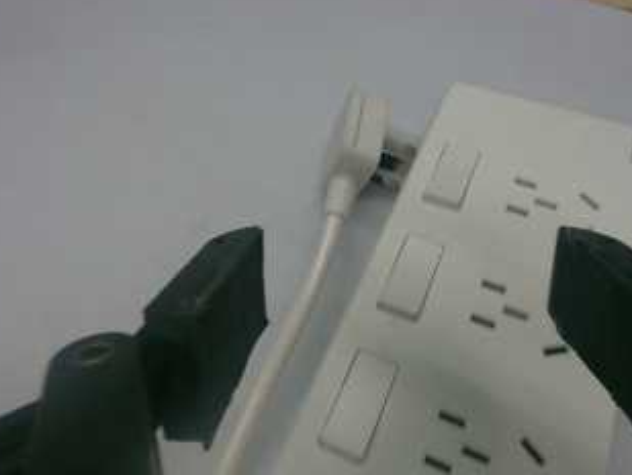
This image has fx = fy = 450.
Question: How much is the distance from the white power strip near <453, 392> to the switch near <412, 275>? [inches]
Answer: approx. 1.5 inches

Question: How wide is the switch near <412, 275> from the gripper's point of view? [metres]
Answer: approx. 0.013 metres

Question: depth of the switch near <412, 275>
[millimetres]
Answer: approx. 148 millimetres

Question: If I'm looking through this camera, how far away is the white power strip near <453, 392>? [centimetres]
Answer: approx. 13.0 centimetres

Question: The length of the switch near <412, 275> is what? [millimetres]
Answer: approx. 26 millimetres

